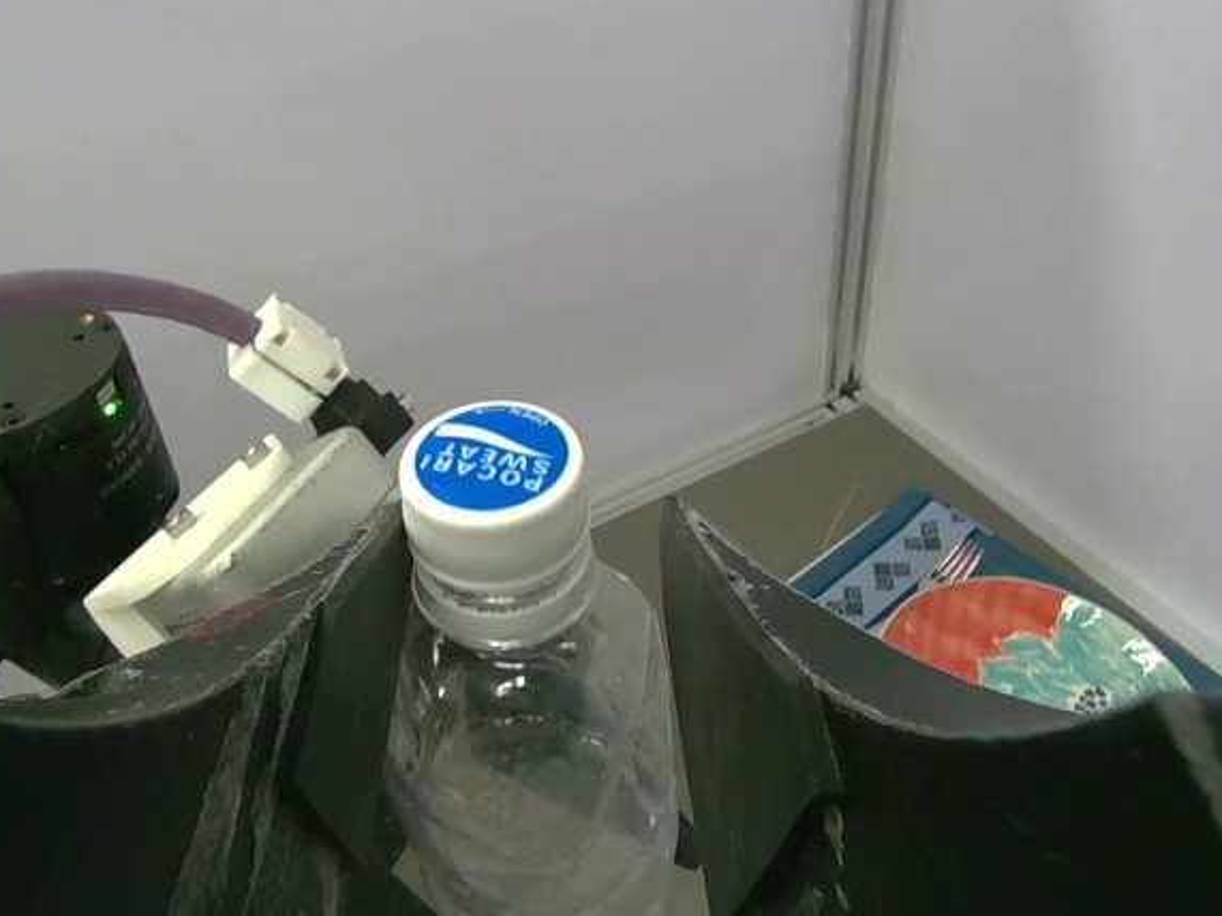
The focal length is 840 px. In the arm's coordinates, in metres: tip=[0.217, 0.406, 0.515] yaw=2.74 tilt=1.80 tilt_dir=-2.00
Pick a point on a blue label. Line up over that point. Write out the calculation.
Blue label: pixel (493, 456)
Where the gripper would land: (535, 523)
Gap right in the picture ≈ -0.003 m
Gap up in the picture ≈ -0.009 m (measured in the arm's xy plane; from this camera angle, the point appears above the landing spot)
Picture right, in the arm's axes = (cos(yaw), sin(yaw)) = (cos(2.74), sin(2.74)) = (-0.920, 0.391)
Picture up, in the arm's axes = (-sin(yaw), cos(yaw)) = (-0.391, -0.920)
Move = gap right × picture right + gap up × picture up = -0.003 × (-0.920, 0.391) + (-0.009) × (-0.391, -0.920) = (0.006, 0.007) m
New position = tip + move = (0.217, 0.406) + (0.006, 0.007) = (0.223, 0.413) m
Distance to move = √(0.006² + 0.007²) = 0.009 m
Lined up already (within 0.02 m)? 0.009 < 0.02, so yes
